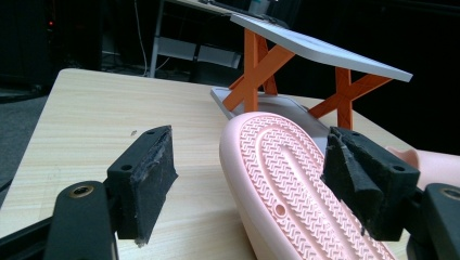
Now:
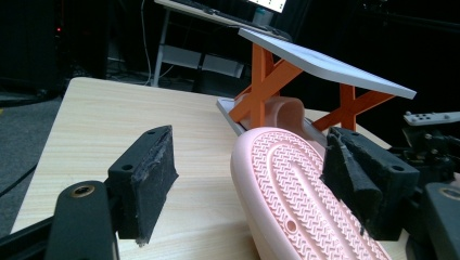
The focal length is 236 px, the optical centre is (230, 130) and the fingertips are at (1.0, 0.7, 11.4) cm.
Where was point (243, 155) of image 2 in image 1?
[231, 140]
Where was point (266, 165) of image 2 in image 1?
[255, 149]
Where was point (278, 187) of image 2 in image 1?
[267, 172]
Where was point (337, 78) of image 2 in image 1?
[332, 61]
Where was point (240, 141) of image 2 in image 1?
[228, 126]
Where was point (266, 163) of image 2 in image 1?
[255, 147]
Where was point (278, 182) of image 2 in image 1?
[267, 166]
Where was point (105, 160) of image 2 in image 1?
[95, 151]
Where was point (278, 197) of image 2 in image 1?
[267, 182]
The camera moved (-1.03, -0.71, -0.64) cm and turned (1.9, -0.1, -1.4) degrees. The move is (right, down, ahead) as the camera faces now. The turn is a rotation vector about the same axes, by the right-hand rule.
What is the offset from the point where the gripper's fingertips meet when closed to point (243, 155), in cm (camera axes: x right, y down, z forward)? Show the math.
Match in image 1: (231, 140)
Lens distortion: small
Without the rotation = (231, 140) rotated by (-1.9, 0.1, 1.4) degrees = (231, 148)
Shift in x = 231 - 243 = -12 px
Pixels from centre = 231 - 230 = 1 px
Depth = (focal length * move right - pixels from centre * move ahead) / shift = (236 * (-1.03) - 1 * (-0.64)) / (-12) = (-243.08 - (-0.64)) / (-12) = -242.44 / (-12) = 20.2 cm
Right of the camera = (x - centre x) * depth / focal length = (243 - 230) * 20.2 / 236 = 1.1 cm
Down from the camera = (y - centre y) * depth / focal length = (155 - 130) * 20.2 / 236 = 2.1 cm
From the fingertips = (right, down, depth) - fingertips = (1.1, 2.1, 20.2) - (1.0, 0.7, 11.4) = (0.1, 1.4, 8.8) cm
Between the fingers? no
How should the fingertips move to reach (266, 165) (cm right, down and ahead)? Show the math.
Match in image 1: (255, 149)
Lens distortion: small
Without the rotation = (255, 149) rotated by (-1.9, 0.1, 1.4) degrees = (255, 158)
Shift in x = 255 - 266 = -11 px
Pixels from centre = 255 - 230 = 25 px
Depth = (focal length * move right - pixels from centre * move ahead) / shift = (236 * (-1.03) - 25 * (-0.64)) / (-11) = (-243.08 - (-16)) / (-11) = -227.08 / (-11) = 20.6 cm
Right of the camera = (x - centre x) * depth / focal length = (266 - 230) * 20.6 / 236 = 3.1 cm
Down from the camera = (y - centre y) * depth / focal length = (165 - 130) * 20.6 / 236 = 3.1 cm
From the fingertips = (right, down, depth) - fingertips = (3.1, 3.1, 20.6) - (1.0, 0.7, 11.4) = (2.1, 2.4, 9.2) cm
Between the fingers? no
